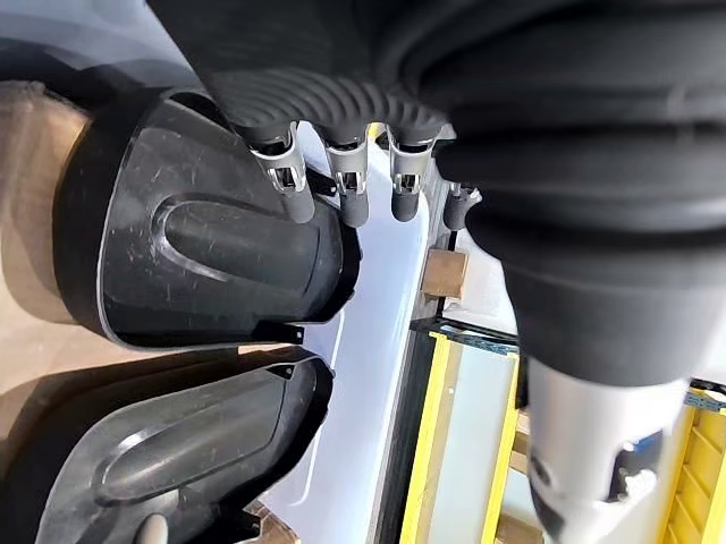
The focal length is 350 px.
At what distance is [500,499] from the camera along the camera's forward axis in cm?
109.0

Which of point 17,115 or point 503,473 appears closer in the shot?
point 17,115

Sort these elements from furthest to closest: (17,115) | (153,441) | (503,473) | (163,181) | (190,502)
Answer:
(503,473)
(190,502)
(153,441)
(163,181)
(17,115)

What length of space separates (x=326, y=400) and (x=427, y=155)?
0.33 metres

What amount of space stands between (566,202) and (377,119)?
0.187 ft

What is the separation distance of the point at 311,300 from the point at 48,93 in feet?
0.83

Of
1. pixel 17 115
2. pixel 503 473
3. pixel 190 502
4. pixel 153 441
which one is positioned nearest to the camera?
pixel 17 115

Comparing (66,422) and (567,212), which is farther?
(66,422)

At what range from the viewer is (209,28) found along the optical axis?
63 mm

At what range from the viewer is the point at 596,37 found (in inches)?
1.55

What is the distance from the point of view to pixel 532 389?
0.216 ft

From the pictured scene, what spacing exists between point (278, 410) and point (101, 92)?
28.3 cm

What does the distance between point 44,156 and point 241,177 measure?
0.11m

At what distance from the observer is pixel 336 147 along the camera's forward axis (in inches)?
5.22

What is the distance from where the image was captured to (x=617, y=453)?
0.06m

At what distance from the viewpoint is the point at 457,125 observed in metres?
0.06

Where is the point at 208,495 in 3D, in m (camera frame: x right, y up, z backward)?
(-0.132, -0.165, -0.292)

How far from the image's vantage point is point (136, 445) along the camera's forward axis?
23.1 cm

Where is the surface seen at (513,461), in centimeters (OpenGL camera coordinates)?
(44.5, -52.9, -111.9)

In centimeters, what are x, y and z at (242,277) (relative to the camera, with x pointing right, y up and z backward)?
(-10.3, 1.3, -28.7)

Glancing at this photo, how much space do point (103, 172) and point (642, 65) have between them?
0.644 ft

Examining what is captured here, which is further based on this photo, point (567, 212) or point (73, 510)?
point (73, 510)

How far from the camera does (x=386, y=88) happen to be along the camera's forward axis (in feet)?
0.24
